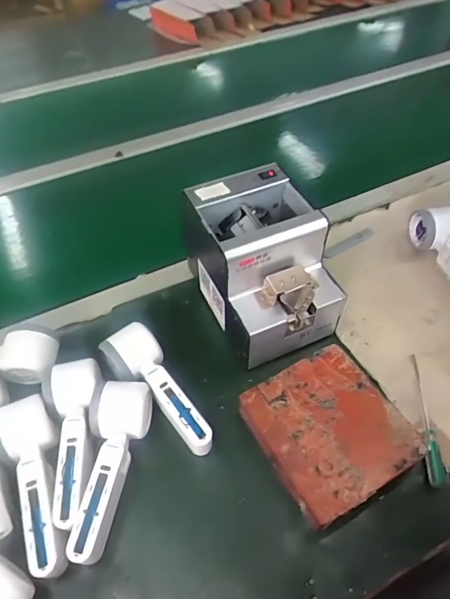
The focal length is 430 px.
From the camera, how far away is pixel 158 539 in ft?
1.326

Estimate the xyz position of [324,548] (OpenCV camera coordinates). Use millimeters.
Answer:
(93, 231, 398)

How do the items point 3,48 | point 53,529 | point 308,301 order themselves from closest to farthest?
point 53,529 → point 308,301 → point 3,48

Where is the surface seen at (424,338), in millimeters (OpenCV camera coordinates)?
(251, 49, 540)

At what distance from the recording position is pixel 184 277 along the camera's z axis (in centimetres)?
61.0

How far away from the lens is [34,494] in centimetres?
39.1

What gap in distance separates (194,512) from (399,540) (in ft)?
0.633

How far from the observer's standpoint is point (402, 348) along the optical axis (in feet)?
1.738

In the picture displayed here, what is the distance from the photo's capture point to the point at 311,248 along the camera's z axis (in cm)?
48.2

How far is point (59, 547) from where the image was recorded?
37.1 cm

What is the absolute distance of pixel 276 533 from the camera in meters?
0.410

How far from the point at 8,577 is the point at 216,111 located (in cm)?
152.6

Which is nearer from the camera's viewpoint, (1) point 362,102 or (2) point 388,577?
(2) point 388,577

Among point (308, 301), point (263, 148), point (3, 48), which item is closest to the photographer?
point (308, 301)

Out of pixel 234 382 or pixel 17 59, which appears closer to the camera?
pixel 234 382

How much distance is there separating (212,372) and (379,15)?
139.9 cm

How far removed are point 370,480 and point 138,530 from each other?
0.223 metres

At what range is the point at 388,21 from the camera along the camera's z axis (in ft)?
4.693

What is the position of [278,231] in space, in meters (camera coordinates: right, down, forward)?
(0.056, -0.072, 0.449)

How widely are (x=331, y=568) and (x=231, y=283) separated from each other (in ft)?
0.927

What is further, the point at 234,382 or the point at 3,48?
the point at 3,48

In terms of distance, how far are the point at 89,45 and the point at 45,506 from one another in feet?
4.489

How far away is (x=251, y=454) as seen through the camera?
45.3 centimetres
